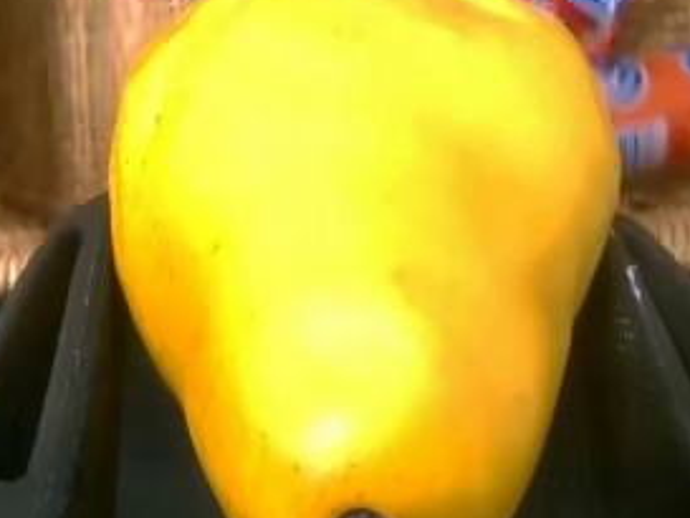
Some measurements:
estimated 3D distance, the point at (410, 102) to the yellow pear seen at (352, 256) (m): 0.020
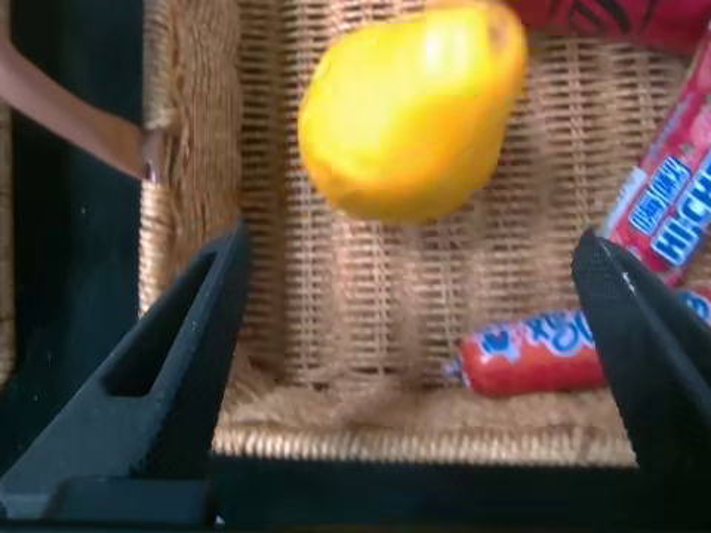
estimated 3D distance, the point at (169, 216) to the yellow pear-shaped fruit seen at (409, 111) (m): 0.084
